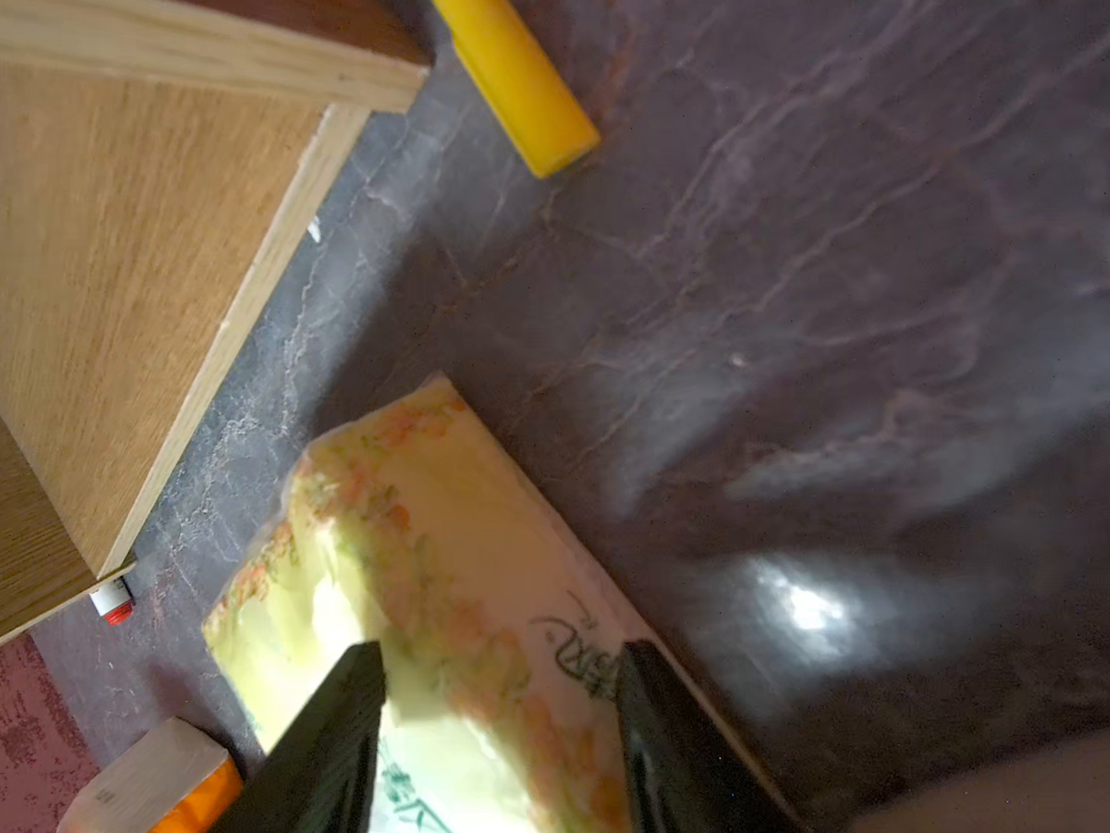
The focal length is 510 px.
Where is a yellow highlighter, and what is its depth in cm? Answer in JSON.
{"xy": [507, 69], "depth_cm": 9.0}
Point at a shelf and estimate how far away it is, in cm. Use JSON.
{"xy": [86, 250], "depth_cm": 17.3}
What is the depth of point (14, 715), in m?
0.560
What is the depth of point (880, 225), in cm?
7.7
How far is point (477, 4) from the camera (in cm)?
9.0
